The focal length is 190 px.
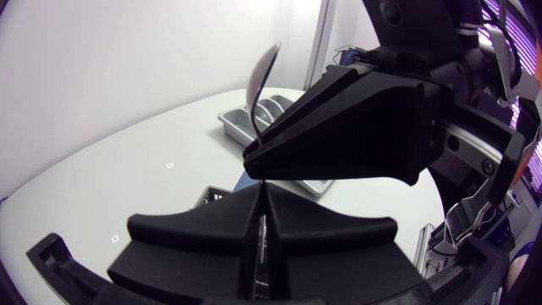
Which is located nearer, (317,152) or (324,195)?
(317,152)

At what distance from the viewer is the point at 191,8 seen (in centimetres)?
52.5

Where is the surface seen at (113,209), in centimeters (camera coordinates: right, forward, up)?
(-33.1, 30.6, -15.7)

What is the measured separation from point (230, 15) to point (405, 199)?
89.4 centimetres

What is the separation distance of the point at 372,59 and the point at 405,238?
461 mm

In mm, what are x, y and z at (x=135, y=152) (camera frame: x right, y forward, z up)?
(-361, 454, -41)

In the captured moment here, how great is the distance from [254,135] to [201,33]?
434mm

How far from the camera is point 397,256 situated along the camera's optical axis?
3.1cm

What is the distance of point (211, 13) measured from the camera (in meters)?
0.59

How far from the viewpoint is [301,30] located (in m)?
1.02

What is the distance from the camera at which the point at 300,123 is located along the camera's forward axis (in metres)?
0.08

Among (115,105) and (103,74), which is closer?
(103,74)

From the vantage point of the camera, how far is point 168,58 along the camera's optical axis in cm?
56.7

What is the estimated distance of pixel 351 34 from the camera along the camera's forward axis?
1593 millimetres

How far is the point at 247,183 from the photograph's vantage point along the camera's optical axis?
0.16 meters

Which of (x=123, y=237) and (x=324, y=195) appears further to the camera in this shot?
(x=324, y=195)

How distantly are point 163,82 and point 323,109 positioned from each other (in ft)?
2.21
